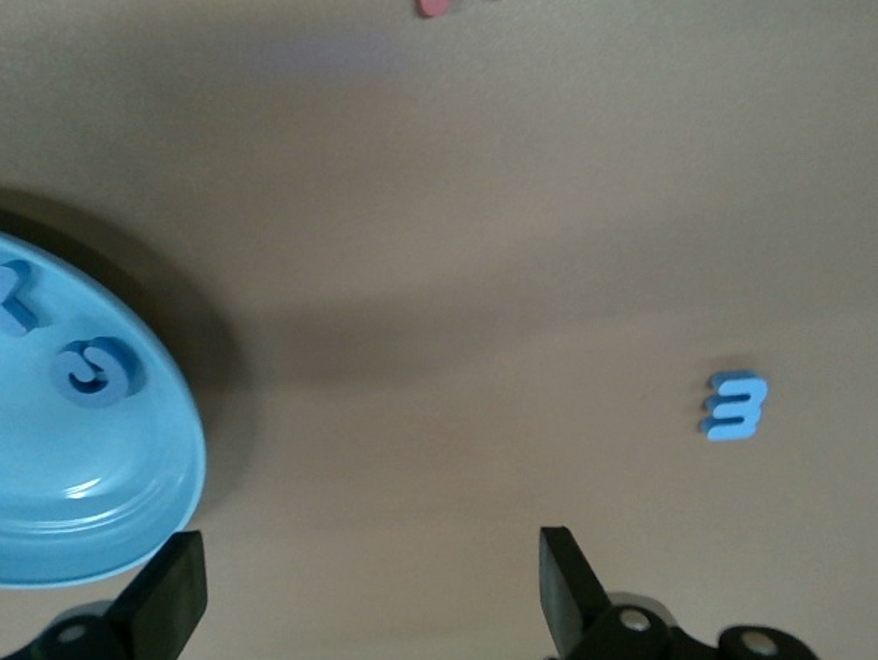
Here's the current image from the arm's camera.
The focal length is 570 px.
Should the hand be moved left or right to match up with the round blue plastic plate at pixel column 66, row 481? I'd say left.
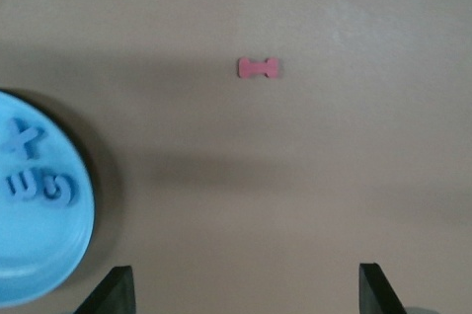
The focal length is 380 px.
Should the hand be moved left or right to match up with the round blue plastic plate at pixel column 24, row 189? I'd say left.
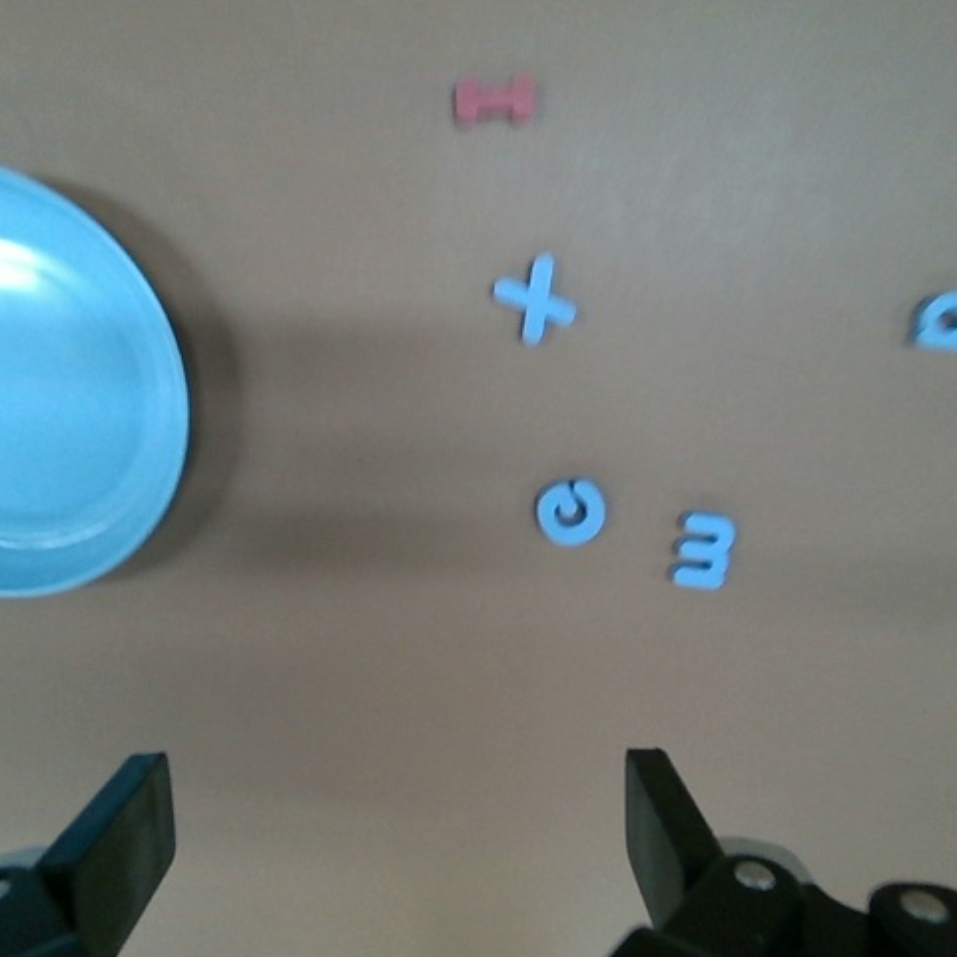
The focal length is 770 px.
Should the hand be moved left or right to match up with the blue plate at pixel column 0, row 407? I'd say left.
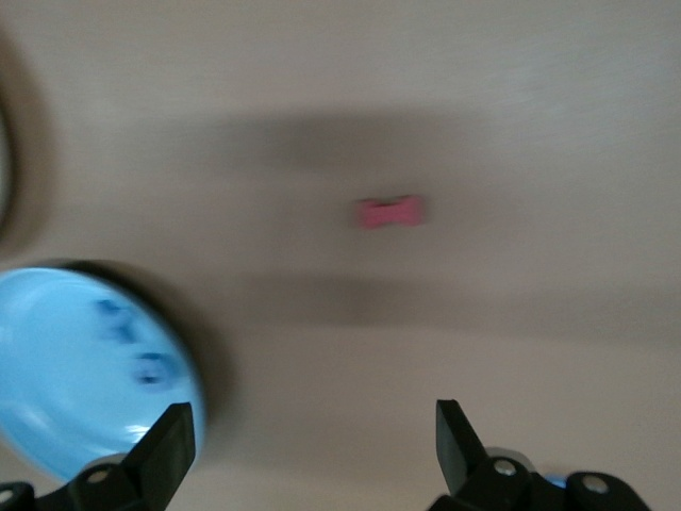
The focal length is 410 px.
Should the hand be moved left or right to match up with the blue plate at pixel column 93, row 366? I'd say left.
